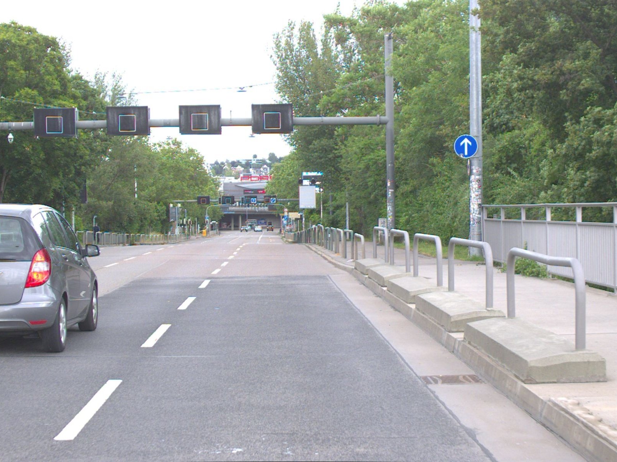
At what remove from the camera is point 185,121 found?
57972mm

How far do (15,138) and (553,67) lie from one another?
47.5 metres

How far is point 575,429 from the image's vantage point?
8394 millimetres

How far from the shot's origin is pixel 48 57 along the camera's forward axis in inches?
2785

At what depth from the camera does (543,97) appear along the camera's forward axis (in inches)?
1095

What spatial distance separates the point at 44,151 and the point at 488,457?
65121mm

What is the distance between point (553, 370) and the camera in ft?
32.3

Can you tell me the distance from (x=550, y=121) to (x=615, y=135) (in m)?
6.30

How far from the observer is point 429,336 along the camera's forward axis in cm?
1542

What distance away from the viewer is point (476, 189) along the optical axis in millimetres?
40515

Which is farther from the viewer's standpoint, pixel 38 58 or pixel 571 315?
pixel 38 58

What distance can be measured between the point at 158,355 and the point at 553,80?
16.0 m

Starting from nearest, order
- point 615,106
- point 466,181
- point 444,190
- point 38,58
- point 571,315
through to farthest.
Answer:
1. point 571,315
2. point 615,106
3. point 466,181
4. point 444,190
5. point 38,58

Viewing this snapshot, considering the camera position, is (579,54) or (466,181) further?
(466,181)

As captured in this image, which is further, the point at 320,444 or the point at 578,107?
the point at 578,107

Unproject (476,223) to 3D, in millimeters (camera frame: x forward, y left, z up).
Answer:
(41013, -5212, 240)

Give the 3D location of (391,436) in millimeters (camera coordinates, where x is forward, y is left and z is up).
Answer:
(8691, -546, -1339)

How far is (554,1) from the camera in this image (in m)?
26.8

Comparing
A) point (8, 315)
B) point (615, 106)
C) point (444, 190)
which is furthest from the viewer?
point (444, 190)

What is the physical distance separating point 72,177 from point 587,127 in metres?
54.6

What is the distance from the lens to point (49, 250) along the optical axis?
12.8 m

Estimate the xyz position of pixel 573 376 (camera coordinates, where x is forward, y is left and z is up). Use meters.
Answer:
(9.84, -1.97, -1.07)

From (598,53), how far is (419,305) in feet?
37.1
